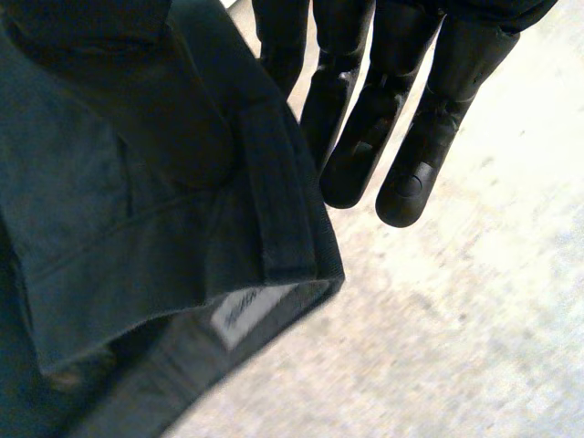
### How far does the camera sit from the spot at x=577, y=266?
0.59 meters

### Distance from camera to the spot at x=460, y=141 minus distance to the spot at x=493, y=397: what is it?
0.09 meters

### The spot at x=507, y=87 to the spot at x=577, y=266, how far?
0.34 meters

### Depth reading at the spot at x=507, y=272?
0.61 meters

